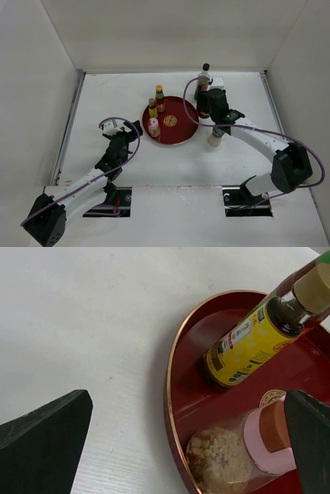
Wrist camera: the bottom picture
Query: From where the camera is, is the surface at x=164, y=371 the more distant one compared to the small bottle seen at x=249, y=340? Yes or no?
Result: Yes
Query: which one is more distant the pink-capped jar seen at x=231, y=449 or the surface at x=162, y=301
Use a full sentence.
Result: Comparing the pink-capped jar seen at x=231, y=449 with the surface at x=162, y=301, the object at greater depth is the surface at x=162, y=301.
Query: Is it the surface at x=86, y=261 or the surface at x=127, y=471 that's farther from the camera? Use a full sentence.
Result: Of the surface at x=86, y=261 and the surface at x=127, y=471, the camera is farther from the surface at x=86, y=261.
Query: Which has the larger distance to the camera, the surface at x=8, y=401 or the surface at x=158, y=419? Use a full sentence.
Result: Comparing the surface at x=158, y=419 and the surface at x=8, y=401, the more distant object is the surface at x=158, y=419.
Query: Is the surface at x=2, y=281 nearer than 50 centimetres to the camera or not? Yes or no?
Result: Yes
